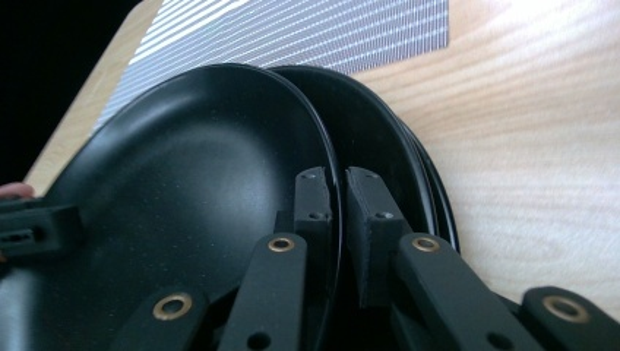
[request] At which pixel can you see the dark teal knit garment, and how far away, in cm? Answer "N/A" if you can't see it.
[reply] N/A
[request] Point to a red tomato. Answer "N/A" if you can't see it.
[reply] N/A
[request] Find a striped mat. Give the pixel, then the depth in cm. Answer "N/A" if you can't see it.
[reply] [306, 29], 24.9 centimetres
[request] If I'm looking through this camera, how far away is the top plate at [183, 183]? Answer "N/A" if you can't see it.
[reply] 19.0 centimetres
